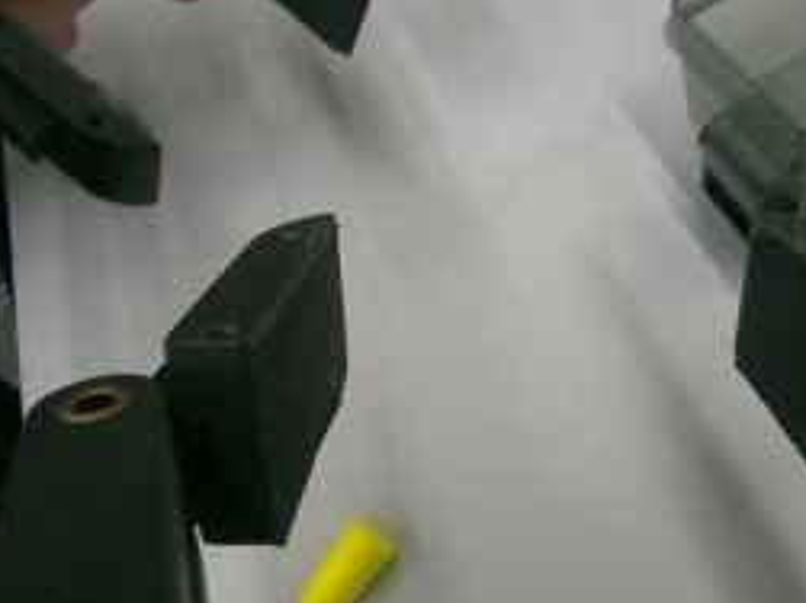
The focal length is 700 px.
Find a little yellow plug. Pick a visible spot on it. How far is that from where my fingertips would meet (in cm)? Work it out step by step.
Where the fingertips would meet: at (548, 319), depth: about 11.2 cm
Little yellow plug: at (361, 556), depth: about 15.1 cm
Forward = object depth - fingertip depth = 15.1 - 11.2 = 3.9 cm
Right of the fingertips: about -3.7 cm
Down from the fingertips: about 5.4 cm
Distance = sqrt(forward^2 + right^2 + down^2) = sqrt(3.9^2 + (-3.7)^2 + 5.4^2) = 7.6 cm
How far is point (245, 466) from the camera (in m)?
0.072
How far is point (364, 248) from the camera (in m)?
0.202
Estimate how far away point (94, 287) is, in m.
0.229
